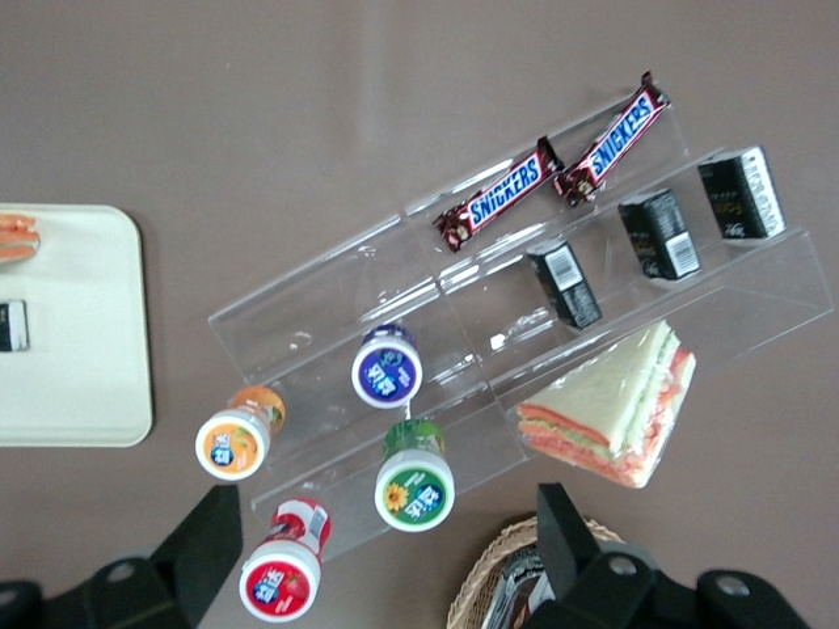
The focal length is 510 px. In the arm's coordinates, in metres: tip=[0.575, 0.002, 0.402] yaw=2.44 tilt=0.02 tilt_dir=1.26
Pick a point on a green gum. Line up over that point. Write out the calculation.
Green gum: pixel (416, 478)
Spot straight below the gripper: (414, 308)
Gap right in the picture ≈ 0.003 m
Gap up in the picture ≈ -0.087 m
Picture right, in the arm's axes = (cos(yaw), sin(yaw)) = (cos(2.44), sin(2.44)) = (-0.764, 0.645)
Picture up, in the arm's axes = (-sin(yaw), cos(yaw)) = (-0.645, -0.764)
Move = gap right * picture right + gap up * picture up = 0.003 * (-0.764, 0.645) + (-0.087) * (-0.645, -0.764) = (0.054, 0.068) m
New position = tip + move = (0.575, 0.002) + (0.054, 0.068) = (0.629, 0.070) m
Length of the move = sqrt(0.054^2 + 0.068^2) = 0.087 m
Already lined up (within 0.02 m)? 0.087 >= 0.02, so no
